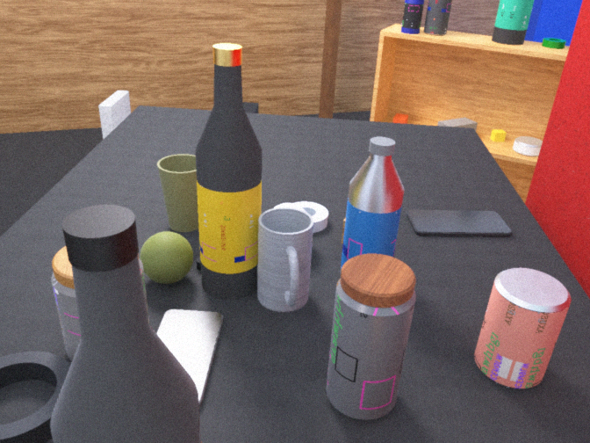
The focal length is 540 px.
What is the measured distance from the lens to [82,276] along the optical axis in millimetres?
237

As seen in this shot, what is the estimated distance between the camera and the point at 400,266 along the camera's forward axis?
19.13 inches

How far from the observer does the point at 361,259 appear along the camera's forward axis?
493mm

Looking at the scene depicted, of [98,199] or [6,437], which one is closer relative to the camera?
[6,437]

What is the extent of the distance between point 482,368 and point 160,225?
50.6 cm

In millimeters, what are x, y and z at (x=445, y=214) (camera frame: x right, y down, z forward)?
(251, -13, 891)

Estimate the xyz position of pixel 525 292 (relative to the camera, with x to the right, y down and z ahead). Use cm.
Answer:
(23.0, 7.0, 53.2)

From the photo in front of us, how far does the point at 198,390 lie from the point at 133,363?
295mm

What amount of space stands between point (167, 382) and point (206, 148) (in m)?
0.36

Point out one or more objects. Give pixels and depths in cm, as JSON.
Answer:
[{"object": "phone", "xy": [457, 223], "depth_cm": 86.3}, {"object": "bottle", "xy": [373, 204], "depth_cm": 64.4}, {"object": "jar", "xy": [370, 335], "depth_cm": 46.6}, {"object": "ball", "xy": [166, 257], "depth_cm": 66.3}]

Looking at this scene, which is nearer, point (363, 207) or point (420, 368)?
point (420, 368)

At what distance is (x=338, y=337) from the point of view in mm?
491

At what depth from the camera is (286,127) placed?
49.30 inches

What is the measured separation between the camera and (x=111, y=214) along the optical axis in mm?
244

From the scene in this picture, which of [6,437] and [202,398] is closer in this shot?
[6,437]

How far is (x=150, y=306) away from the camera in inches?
26.05

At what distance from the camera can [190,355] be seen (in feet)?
1.90

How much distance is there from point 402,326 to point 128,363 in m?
0.27
